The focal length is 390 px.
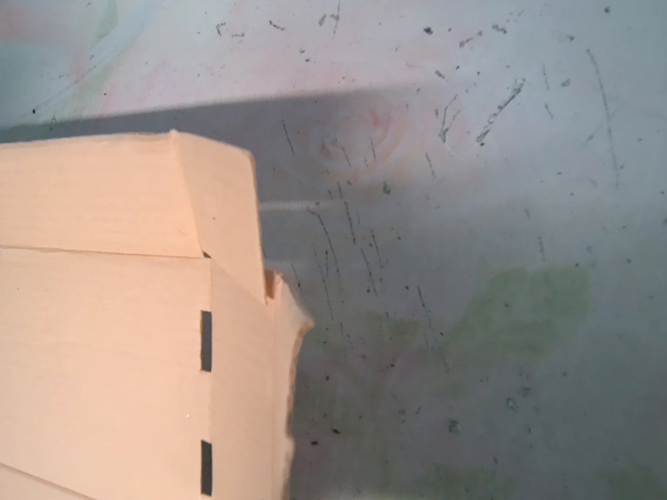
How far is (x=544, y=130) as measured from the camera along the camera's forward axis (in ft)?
0.554

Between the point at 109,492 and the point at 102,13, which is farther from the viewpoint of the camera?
the point at 102,13

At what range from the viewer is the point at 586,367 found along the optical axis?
5.69 inches

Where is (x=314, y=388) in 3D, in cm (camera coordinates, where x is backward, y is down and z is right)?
(-15.5, 5.2, -0.8)

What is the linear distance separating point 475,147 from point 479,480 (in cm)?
11.5

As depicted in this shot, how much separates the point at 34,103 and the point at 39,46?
3.8 cm

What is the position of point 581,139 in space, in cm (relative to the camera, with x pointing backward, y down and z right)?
(-16.6, -3.6, 8.8)

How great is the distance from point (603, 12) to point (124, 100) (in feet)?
0.712

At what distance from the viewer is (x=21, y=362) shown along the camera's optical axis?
0.159m

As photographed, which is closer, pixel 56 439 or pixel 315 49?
pixel 56 439

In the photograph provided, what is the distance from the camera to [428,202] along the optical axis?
16.8 cm

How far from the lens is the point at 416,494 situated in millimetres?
140

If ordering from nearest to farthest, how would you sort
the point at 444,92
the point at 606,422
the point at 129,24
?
the point at 606,422
the point at 444,92
the point at 129,24

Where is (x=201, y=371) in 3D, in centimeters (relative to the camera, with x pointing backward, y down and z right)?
(-14.6, 4.5, -5.2)

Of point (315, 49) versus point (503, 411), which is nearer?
point (503, 411)

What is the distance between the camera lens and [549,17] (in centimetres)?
18.1

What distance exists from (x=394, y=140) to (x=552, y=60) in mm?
62

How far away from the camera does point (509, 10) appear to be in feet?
0.606

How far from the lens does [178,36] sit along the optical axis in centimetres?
21.4

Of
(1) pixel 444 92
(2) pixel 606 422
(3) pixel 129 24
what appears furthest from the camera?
(3) pixel 129 24

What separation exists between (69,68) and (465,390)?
0.265 meters

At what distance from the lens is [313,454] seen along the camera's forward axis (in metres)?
0.148

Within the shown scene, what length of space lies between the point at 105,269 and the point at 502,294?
15.7 cm
